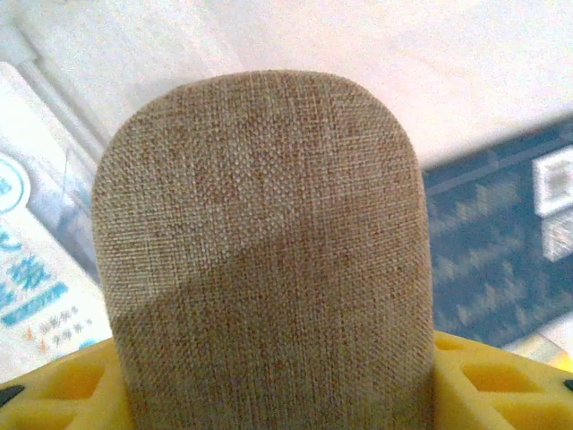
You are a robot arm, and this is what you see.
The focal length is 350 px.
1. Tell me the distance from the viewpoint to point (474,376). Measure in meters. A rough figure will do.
about 0.07 meters
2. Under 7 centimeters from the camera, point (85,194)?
nope
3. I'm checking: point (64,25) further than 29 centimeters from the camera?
nope
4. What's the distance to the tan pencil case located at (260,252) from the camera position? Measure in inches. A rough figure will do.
about 2 inches
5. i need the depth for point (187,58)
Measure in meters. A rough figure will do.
about 0.14 meters
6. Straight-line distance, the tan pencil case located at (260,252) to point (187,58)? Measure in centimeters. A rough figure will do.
about 11 centimeters
